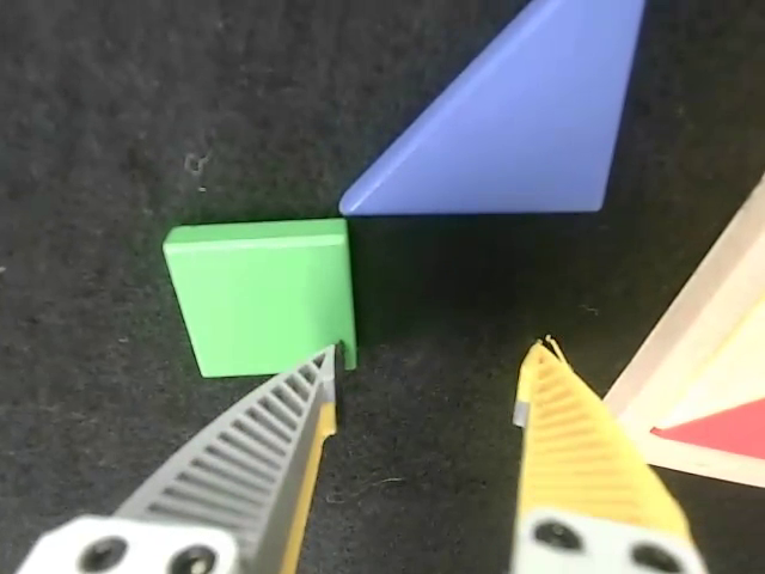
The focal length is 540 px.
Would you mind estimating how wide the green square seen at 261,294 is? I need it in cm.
It measures about 4 cm.
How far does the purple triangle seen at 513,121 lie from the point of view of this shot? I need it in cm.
9 cm or so.
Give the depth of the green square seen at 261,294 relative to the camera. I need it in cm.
The depth is 11 cm.
